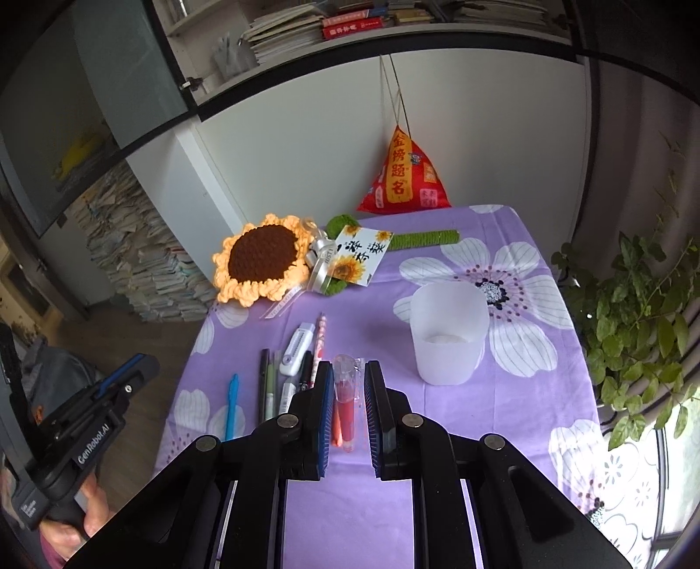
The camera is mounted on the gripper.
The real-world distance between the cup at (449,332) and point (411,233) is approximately 201 millimeters.
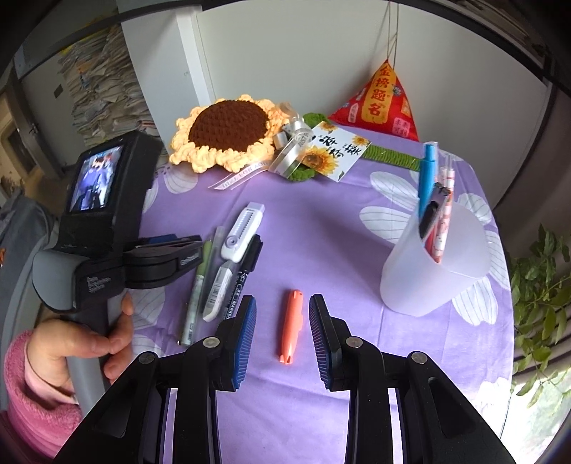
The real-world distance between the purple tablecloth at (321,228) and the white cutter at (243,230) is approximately 87 millimeters.
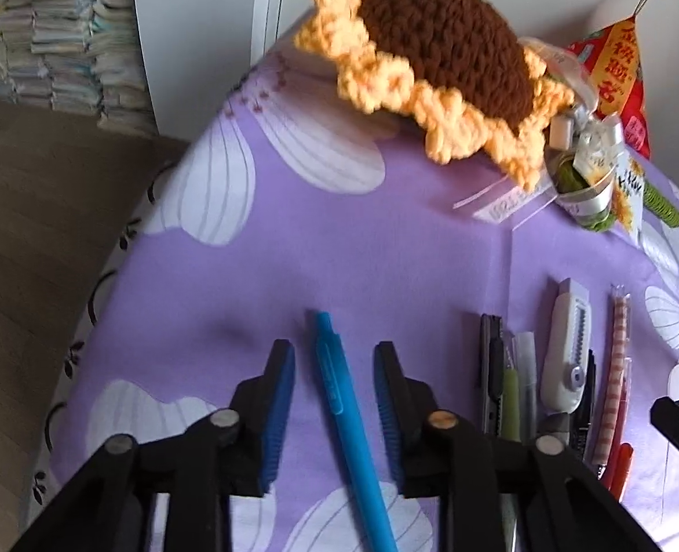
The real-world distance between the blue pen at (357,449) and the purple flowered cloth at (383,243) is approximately 97 millimeters.
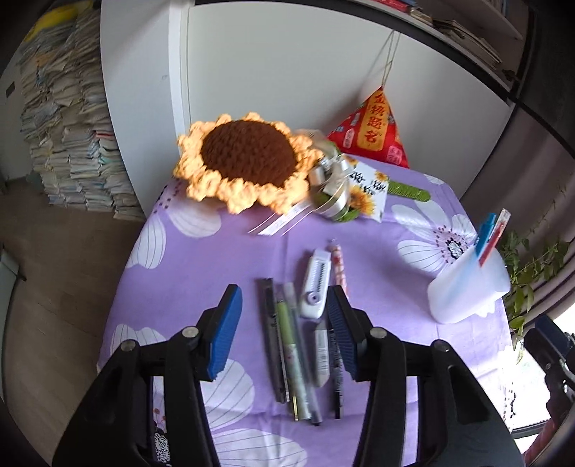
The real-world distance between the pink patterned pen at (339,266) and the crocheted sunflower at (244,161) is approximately 162 millimeters.
